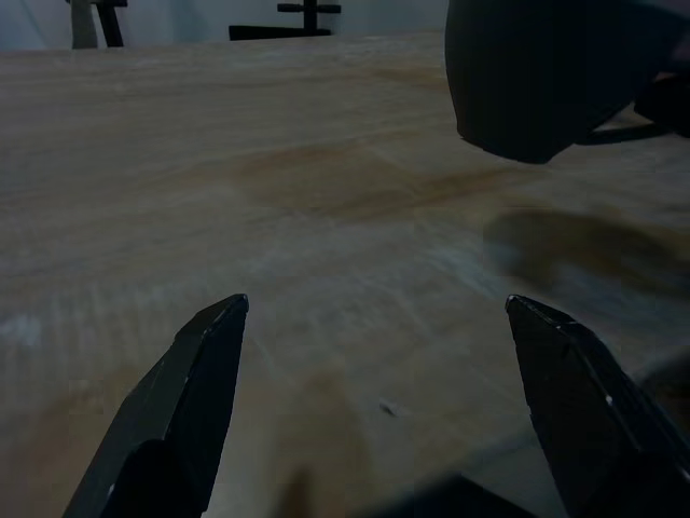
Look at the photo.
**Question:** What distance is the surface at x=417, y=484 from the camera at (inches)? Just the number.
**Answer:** 5.1

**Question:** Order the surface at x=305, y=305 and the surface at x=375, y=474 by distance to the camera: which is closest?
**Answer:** surface at x=375, y=474

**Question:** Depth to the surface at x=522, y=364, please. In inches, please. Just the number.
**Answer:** 3.9

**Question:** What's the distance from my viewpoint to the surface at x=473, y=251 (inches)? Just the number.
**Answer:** 8.9

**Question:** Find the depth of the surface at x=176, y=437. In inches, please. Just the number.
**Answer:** 2.6

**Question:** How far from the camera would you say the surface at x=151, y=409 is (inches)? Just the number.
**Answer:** 2.6

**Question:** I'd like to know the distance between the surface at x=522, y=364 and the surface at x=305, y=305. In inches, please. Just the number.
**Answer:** 4.3

